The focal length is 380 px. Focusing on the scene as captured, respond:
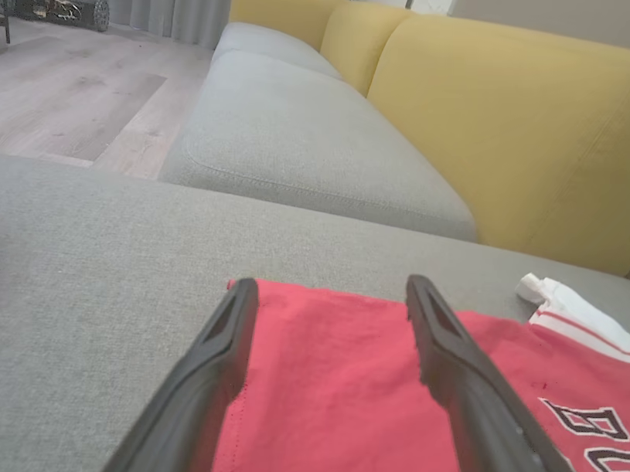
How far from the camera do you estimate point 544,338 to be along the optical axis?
0.305 metres

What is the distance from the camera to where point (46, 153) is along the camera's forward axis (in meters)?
1.115

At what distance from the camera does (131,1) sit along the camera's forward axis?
121.41 inches

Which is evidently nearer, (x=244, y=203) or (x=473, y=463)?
(x=473, y=463)

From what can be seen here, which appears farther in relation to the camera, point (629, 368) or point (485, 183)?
point (485, 183)

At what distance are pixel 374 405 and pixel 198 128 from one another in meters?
0.565

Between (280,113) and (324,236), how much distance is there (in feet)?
1.541

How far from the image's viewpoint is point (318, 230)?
0.396 m

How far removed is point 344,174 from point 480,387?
1.902 feet

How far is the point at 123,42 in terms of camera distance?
2616mm

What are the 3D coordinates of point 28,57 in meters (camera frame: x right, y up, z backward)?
(-1.339, 0.838, -1.805)

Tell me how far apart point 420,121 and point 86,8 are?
2697mm

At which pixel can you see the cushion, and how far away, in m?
[530,131], 0.675 m

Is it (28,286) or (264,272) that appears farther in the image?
(264,272)

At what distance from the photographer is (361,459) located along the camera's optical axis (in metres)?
0.188

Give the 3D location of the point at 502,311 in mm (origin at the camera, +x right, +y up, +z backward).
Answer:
(175, -71, -341)

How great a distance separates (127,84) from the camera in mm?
1871

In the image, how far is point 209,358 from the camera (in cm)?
7.6
